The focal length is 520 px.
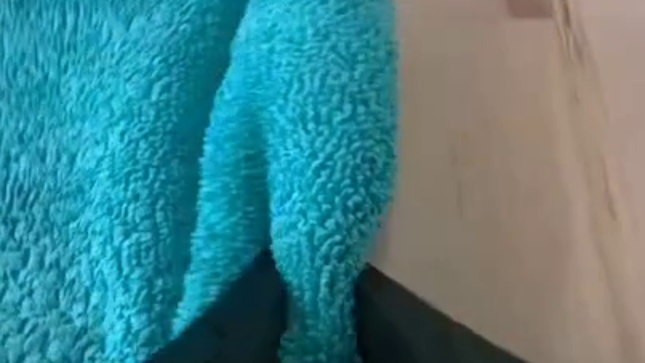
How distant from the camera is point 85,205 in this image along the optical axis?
0.400 ft

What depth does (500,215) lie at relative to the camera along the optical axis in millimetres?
122

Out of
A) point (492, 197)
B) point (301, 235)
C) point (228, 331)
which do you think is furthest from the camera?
point (492, 197)

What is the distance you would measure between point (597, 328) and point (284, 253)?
0.222 feet

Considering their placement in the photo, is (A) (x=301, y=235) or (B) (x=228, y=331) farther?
(A) (x=301, y=235)

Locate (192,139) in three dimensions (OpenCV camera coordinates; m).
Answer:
(-0.032, -0.010, 0.127)

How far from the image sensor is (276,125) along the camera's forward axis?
10.9 cm

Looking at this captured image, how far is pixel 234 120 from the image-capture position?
0.120 meters

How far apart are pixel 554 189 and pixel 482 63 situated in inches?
1.54

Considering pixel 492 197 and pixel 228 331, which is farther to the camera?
pixel 492 197

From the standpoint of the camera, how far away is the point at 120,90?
134mm

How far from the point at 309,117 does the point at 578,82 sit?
7.4cm

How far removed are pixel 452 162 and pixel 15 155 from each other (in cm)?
11.1

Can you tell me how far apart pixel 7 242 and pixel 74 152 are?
0.090ft

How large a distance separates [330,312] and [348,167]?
0.091ft

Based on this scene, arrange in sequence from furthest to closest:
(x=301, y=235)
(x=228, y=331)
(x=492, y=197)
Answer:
(x=492, y=197) > (x=301, y=235) > (x=228, y=331)

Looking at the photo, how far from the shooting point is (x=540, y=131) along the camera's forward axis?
0.130 meters

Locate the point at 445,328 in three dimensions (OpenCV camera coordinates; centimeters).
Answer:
(1.7, 2.1, 7.5)

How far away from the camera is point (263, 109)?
114mm

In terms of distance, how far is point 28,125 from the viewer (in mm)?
132

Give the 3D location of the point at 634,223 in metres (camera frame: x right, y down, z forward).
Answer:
(0.068, 0.009, 0.119)

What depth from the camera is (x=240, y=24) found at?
0.135 m

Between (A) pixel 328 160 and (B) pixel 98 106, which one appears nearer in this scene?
(A) pixel 328 160
